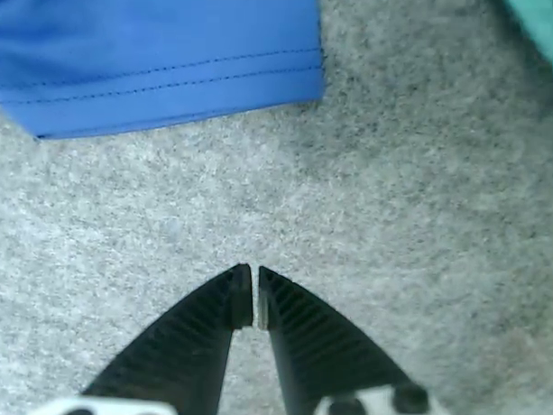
The vector from the surface at 336,87 to the surface at 394,47 has a length of 0.02 m.
The vector from the surface at 83,298 to the surface at 478,281 has a length of 0.19 m.
The vector from the surface at 159,340 to the surface at 517,366 has a length of 0.22 m.
The surface at 336,87 lies at roughly 0.15 m from the camera.
In this image, the depth of the surface at 28,216 is roughly 0.17 m.
As far as I can tell, the surface at 394,47 is 0.14 m from the camera.
